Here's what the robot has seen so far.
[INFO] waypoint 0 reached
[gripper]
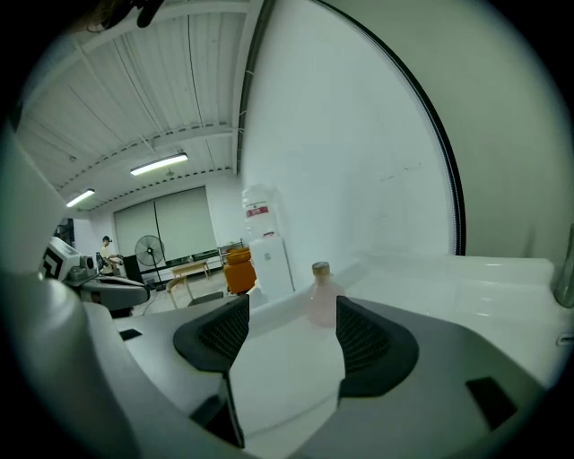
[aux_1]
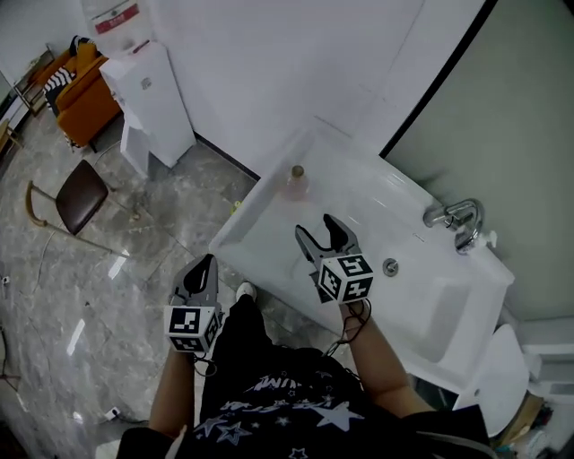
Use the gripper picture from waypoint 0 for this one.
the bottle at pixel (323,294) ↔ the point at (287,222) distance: 0.8 m.
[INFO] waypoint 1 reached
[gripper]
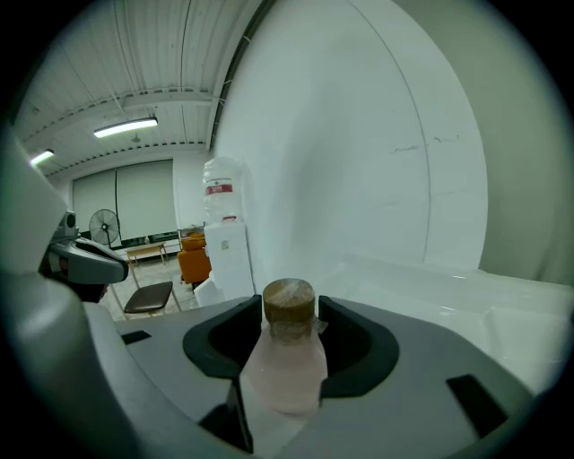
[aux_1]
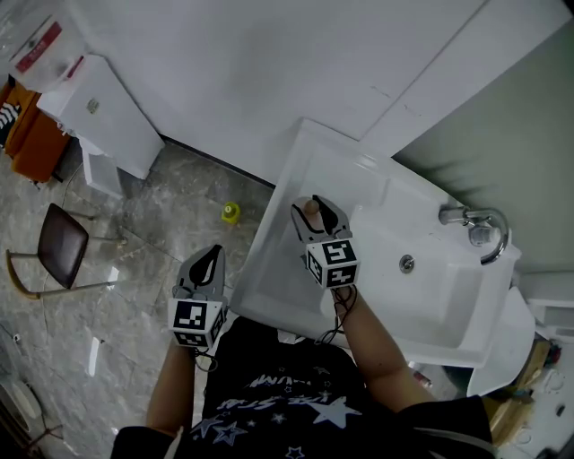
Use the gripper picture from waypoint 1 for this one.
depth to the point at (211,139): 2.7 m.
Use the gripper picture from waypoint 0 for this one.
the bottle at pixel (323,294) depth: 0.2 m.
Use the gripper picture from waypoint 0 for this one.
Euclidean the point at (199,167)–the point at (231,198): 1.3 m.
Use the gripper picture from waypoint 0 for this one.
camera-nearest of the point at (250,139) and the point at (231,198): The point at (250,139).
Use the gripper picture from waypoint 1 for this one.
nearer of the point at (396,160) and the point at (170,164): The point at (396,160).
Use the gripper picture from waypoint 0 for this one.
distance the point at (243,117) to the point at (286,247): 2.3 m.
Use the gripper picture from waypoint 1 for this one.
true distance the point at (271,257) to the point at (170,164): 4.1 m.
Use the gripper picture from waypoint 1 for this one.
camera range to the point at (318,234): 0.4 m.
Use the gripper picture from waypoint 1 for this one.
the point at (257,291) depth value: 1.0 m.
